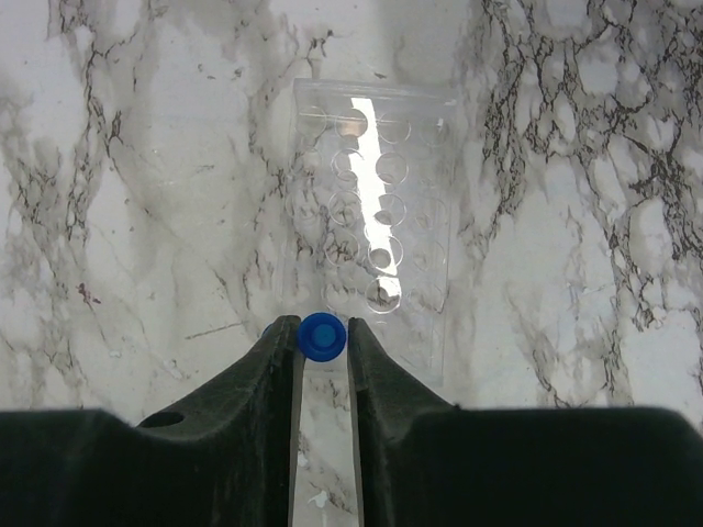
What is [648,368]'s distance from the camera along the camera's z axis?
0.242m

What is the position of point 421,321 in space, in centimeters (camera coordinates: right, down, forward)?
(3.5, 2.9, 24.0)

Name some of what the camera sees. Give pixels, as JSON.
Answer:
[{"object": "clear plastic rack", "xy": [379, 210]}, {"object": "blue-capped clear tube", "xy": [321, 337]}]

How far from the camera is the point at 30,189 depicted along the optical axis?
24.0 cm

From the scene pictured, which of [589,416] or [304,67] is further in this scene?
[304,67]

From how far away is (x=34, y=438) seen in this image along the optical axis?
3.3 cm

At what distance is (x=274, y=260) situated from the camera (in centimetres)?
24.1

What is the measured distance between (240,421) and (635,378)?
0.236 m

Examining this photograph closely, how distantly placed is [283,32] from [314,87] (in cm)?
3.5

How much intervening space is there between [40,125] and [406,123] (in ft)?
0.630

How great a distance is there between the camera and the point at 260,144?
0.809 ft

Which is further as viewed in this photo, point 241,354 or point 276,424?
point 241,354

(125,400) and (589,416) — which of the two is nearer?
(589,416)

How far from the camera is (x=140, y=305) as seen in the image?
0.774ft

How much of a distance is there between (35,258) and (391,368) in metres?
0.219

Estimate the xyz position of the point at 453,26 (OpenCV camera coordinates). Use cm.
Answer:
(5.5, -12.8, 25.7)

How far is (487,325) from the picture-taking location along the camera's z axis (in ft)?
0.791

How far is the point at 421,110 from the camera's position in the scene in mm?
252
